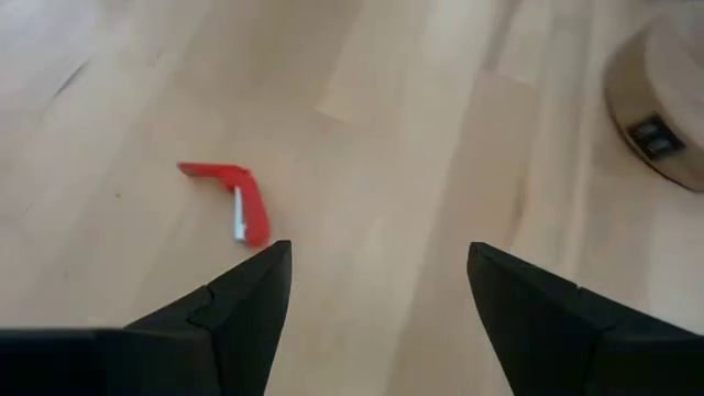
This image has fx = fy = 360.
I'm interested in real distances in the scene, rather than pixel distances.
[request] Pixel (105,100) is how far from pixel (391,207)?
[reply] It comes to 7.2 inches.
[request] If I'm looking through this camera, how far away is pixel (450,253)?
[reply] About 8.4 inches from the camera.
[request] what is distance of pixel (542,260) to the camera
[reply] Maybe 8.6 inches.
[request] Based on this photo, what's the distance between the bent red staple remover at pixel (253,209) and pixel (450,253)?
[reply] It's about 4.6 inches.
[request] Pixel (482,250) — depth?
[reply] It's about 3.9 inches away.
[request] Any idea how far pixel (473,240) is from pixel (542,260)?
[reply] It comes to 1.8 inches.
[request] Compute the norm of the vector from pixel (481,358) to pixel (482,250).
[reply] About 5.0 inches, straight-line.
[request] Under 3.2 inches from the camera, the bent red staple remover at pixel (253,209)? Answer yes or no.
[reply] No.
